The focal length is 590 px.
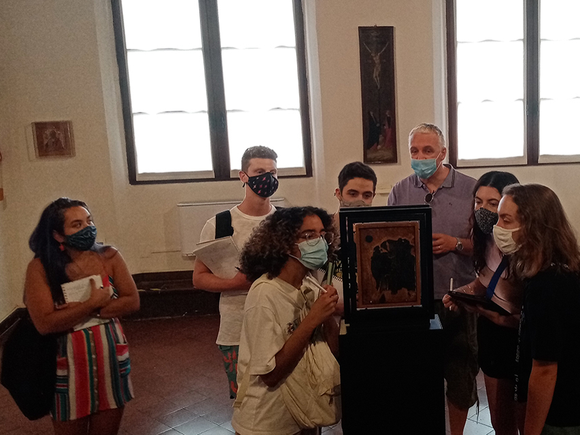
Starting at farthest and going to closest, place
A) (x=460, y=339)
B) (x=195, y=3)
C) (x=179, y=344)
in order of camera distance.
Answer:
(x=195, y=3)
(x=179, y=344)
(x=460, y=339)

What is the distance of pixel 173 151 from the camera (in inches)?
260

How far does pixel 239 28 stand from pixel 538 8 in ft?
10.9

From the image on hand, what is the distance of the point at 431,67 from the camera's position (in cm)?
614

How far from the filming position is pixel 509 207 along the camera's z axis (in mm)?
2196

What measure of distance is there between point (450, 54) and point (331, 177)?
1.98m

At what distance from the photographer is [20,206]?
6087mm

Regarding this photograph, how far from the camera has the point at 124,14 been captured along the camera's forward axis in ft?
21.0

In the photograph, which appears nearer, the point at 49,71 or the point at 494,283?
the point at 494,283

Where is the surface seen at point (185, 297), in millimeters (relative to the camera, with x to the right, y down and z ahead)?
(-1085, 829, 6157)

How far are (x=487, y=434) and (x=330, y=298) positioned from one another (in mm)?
1891

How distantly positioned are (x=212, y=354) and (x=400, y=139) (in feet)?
9.70

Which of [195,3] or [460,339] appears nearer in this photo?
[460,339]

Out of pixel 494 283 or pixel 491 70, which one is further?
pixel 491 70

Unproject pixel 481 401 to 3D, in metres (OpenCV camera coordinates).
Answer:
(1.30, 1.25, 3.98)

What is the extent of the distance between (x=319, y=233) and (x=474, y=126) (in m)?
5.01

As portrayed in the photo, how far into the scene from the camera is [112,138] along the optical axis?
6248 mm

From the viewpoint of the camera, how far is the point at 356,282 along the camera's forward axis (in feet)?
6.95

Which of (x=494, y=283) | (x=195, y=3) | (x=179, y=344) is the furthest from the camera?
(x=195, y=3)

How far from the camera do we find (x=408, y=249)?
211 cm

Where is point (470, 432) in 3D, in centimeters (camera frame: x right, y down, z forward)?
(107, 127, 347)

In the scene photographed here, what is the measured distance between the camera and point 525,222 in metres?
2.13

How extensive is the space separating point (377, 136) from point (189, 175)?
211 centimetres
